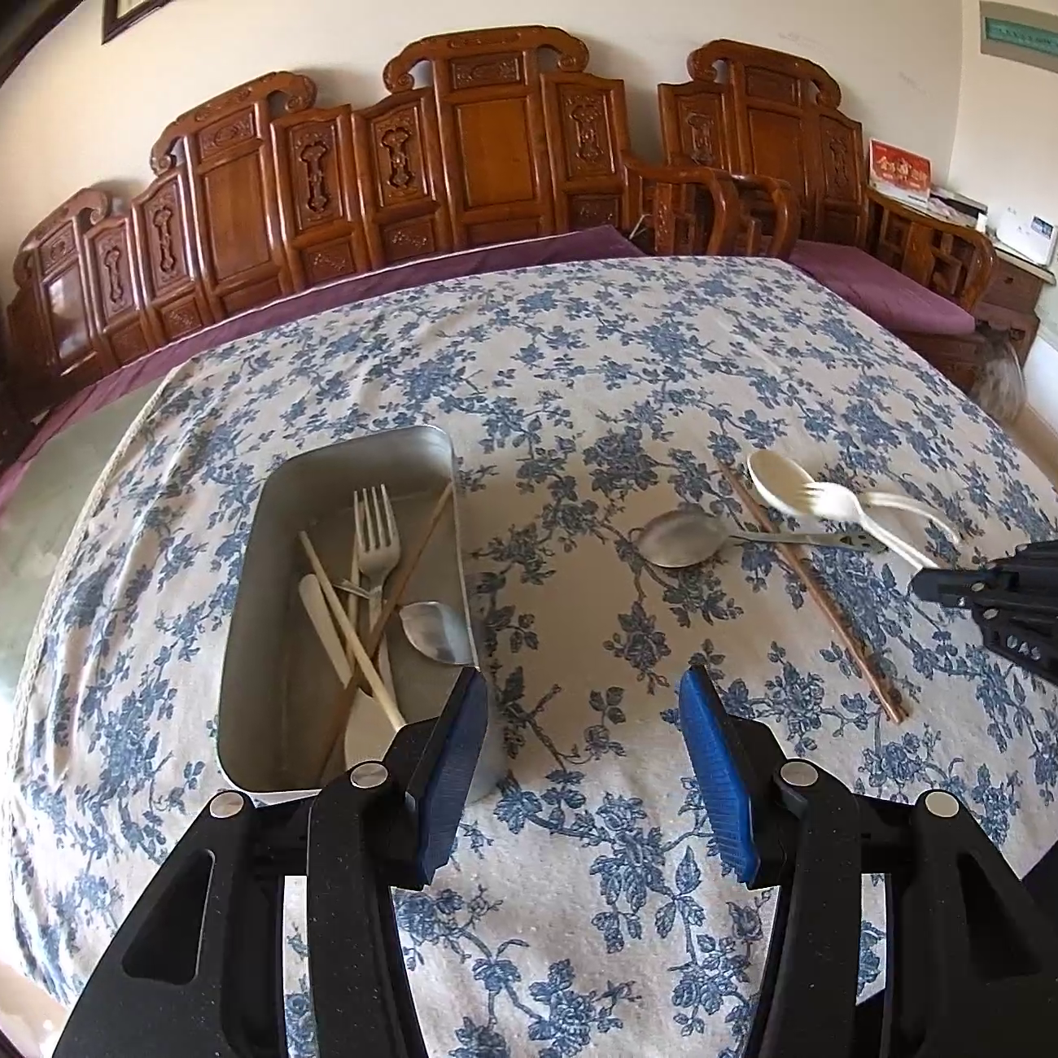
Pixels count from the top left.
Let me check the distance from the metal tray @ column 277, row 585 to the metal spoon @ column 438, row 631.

~0.103 m

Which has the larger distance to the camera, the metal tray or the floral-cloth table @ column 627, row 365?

the floral-cloth table

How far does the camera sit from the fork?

~0.285 m

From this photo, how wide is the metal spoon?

~0.030 m

